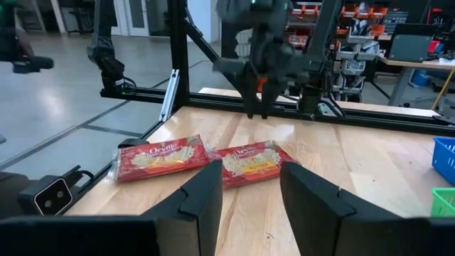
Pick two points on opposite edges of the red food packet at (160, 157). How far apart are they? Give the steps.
Real size ≈ 15.7 cm
Edge pixels: (116, 166), (204, 150)
Apparent size = sqrt((204 - 116)^2 + (166 - 150)^2) = 89 px
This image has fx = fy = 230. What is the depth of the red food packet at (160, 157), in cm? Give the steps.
Depth = focal length * real size / apparent size = 230 * 15.7 / 89 = 40.6 cm
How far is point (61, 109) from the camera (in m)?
2.705
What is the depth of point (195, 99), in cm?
69.2
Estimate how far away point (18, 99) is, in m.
2.968
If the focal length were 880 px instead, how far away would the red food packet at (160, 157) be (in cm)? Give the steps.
Depth = focal length * real size / apparent size = 880 * 15.7 / 89 = 155.2 cm
